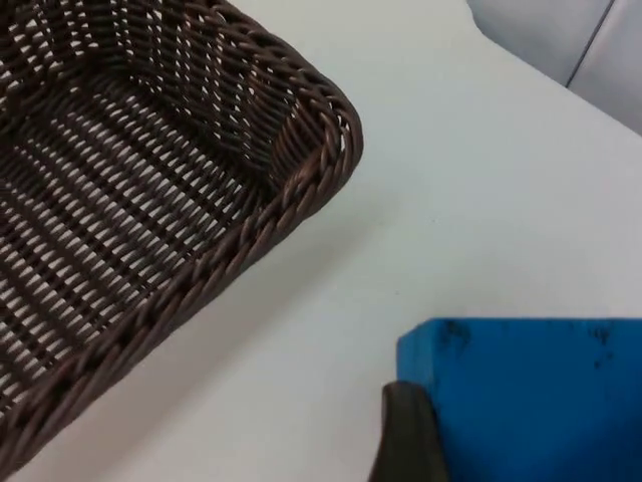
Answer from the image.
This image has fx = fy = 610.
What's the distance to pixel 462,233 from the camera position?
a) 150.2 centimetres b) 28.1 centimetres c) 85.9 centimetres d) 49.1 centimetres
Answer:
d) 49.1 centimetres
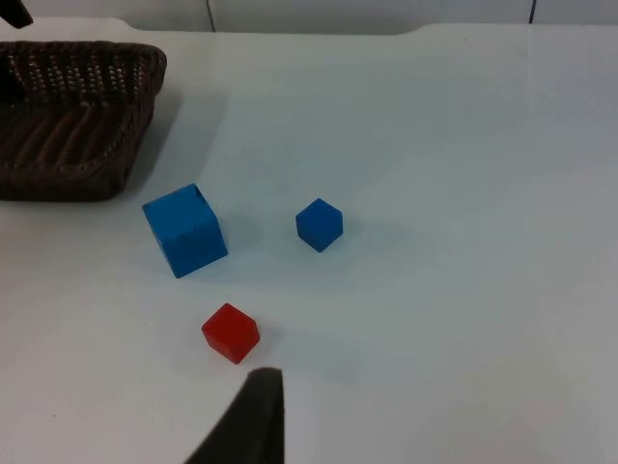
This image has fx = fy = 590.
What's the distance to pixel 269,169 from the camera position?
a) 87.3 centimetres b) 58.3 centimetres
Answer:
b) 58.3 centimetres
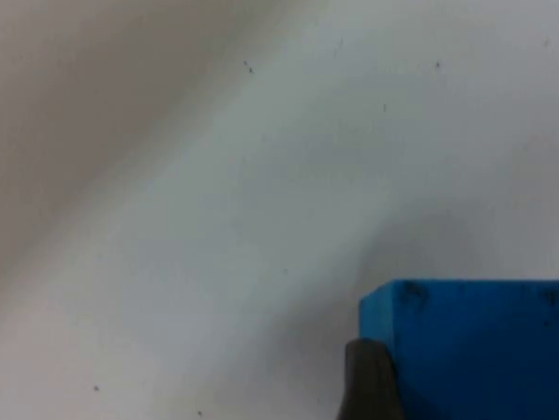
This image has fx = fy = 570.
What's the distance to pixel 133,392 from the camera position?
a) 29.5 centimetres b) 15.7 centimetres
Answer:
b) 15.7 centimetres
